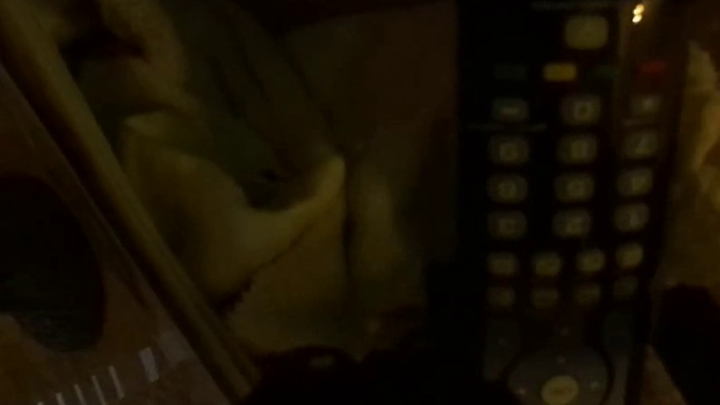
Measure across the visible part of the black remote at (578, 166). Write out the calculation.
True size ≈ 4.4 cm
Edge pixels: (458, 160), (672, 171)
Size in the image = √((672 − 458)² + (171 − 160)²) = 214 px
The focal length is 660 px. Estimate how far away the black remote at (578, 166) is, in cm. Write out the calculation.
Depth = focal length × true size ÷ size in the image = 660 × 4.4 ÷ 214 = 13.6 cm
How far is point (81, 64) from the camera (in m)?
0.204
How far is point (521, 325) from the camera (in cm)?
14.6
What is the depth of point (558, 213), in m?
0.137
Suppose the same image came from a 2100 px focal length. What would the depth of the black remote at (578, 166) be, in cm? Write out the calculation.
Depth = focal length × true size ÷ size in the image = 2100 × 4.4 ÷ 214 = 43.2 cm
